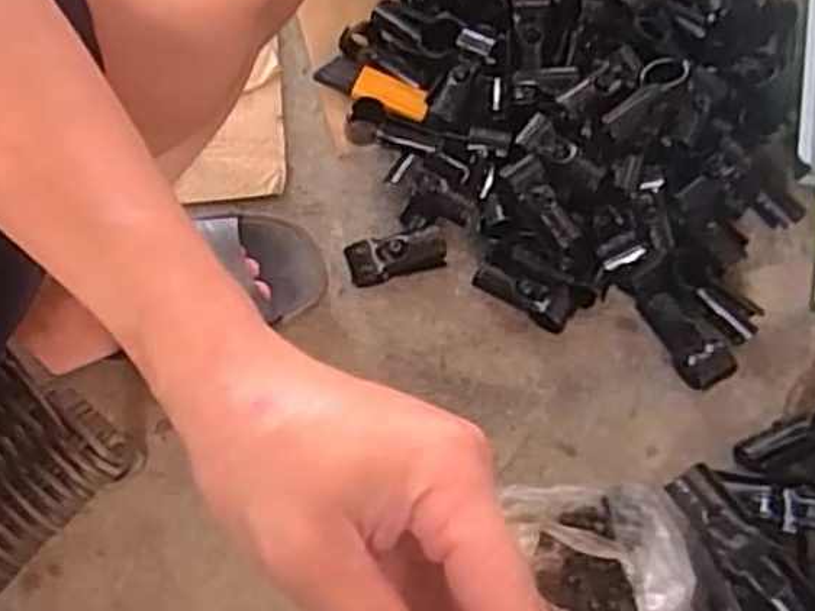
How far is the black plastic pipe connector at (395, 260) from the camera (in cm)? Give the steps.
Opposite edges: (346, 268), (448, 250)
Physical size parallel to the image plane ≈ 8.4 cm
Apparent size = √((448 − 346)² + (268 − 250)²) = 104 px
Focal length ≈ 900 px
Depth = focal length × physical size ÷ apparent size = 900 × 8.4 ÷ 104 = 72.7 cm
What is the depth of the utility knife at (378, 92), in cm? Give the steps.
Opposite edges: (315, 70), (429, 104)
Physical size parallel to the image plane ≈ 10.3 cm
Apparent size = √((429 − 315)² + (104 − 70)²) = 119 px
Depth = focal length × physical size ÷ apparent size = 900 × 10.3 ÷ 119 = 77.9 cm
